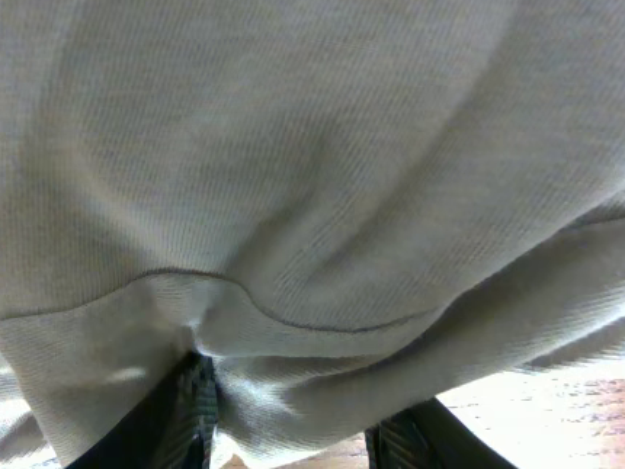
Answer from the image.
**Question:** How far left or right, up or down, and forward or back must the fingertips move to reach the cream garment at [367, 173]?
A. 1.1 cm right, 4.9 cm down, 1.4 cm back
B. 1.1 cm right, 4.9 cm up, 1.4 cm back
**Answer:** B. 1.1 cm right, 4.9 cm up, 1.4 cm back

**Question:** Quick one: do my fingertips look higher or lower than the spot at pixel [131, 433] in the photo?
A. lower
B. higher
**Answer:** B. higher

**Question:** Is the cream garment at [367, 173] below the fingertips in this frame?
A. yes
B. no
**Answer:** B. no

